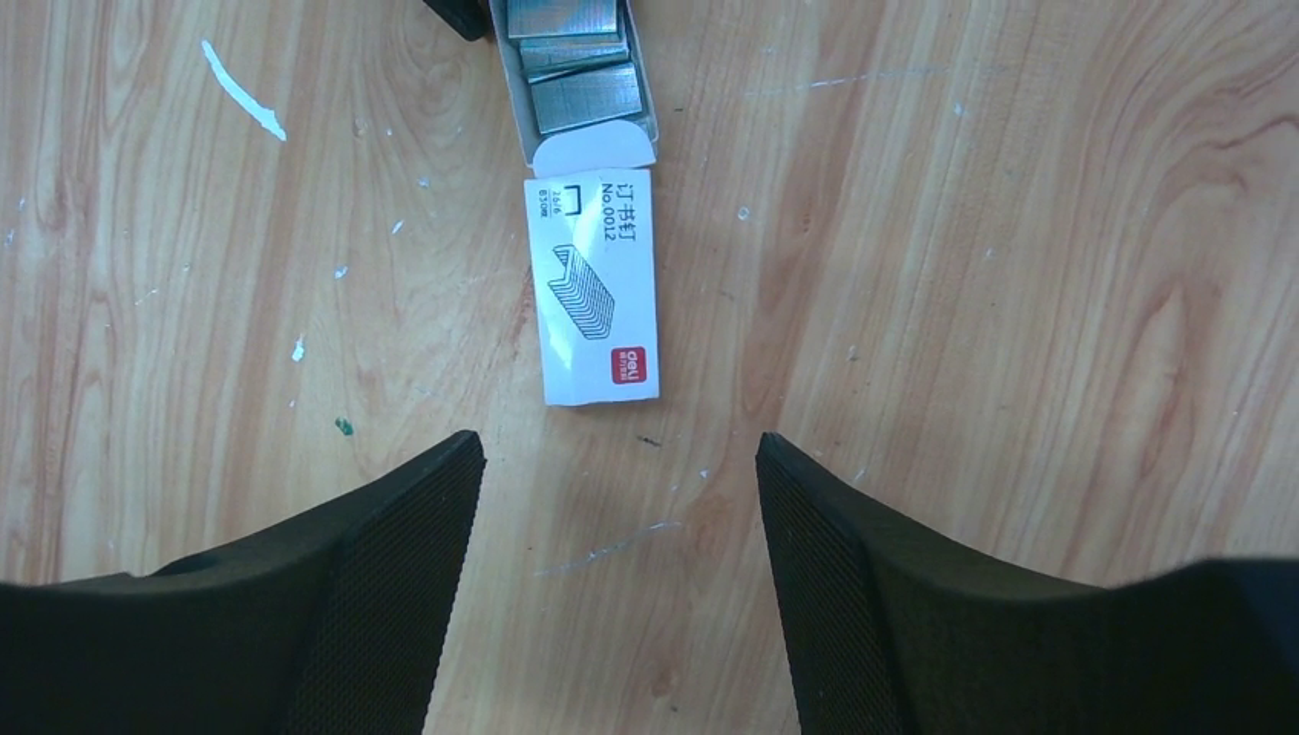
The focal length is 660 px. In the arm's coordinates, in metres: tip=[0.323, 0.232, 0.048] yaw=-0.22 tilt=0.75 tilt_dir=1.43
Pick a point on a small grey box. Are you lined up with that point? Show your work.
Small grey box: at (584, 98)
Where the gripper would land if lowered straight down: (630, 422)
Error right in the picture ≈ -0.010 m
Error up in the picture ≈ 0.082 m
Picture right, in the arm's axes = (cos(yaw), sin(yaw)) = (cos(-0.22), sin(-0.22)) = (0.976, -0.218)
Picture up, in the arm's axes = (-sin(yaw), cos(yaw)) = (0.218, 0.976)
Move = error right * picture right + error up * picture up = -0.010 * (0.976, -0.218) + 0.082 * (0.218, 0.976) = (0.008, 0.082) m
Target = tip + move = (0.323, 0.232) + (0.008, 0.082) = (0.331, 0.314) m
Length of the move = sqrt(0.008^2 + 0.082^2) = 0.082 m
Lined up (within 0.02 m)? 0.082 >= 0.02, so no
